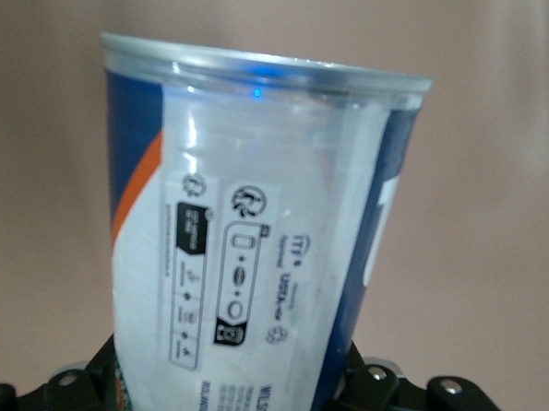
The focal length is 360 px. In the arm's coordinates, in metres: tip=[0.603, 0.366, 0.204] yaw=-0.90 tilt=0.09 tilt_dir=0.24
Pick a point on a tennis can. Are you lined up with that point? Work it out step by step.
Tennis can: at (254, 226)
Spot straight below the gripper: (236, 250)
Gap right in the image ≈ 0.007 m
Gap up in the image ≈ 0.057 m
Image right, in the arm's axes = (cos(yaw), sin(yaw)) = (cos(-0.90), sin(-0.90)) = (0.622, -0.783)
Image up, in the arm's axes = (-sin(yaw), cos(yaw)) = (0.783, 0.622)
Move = gap right × image right + gap up × image up = 0.007 × (0.622, -0.783) + 0.057 × (0.783, 0.622) = (0.049, 0.030) m
Goal = tip + move = (0.603, 0.366) + (0.049, 0.030) = (0.652, 0.396) m
Distance to move = √(0.049² + 0.030²) = 0.057 m
Lined up (within 0.02 m)? 0.057 ≥ 0.02, so no
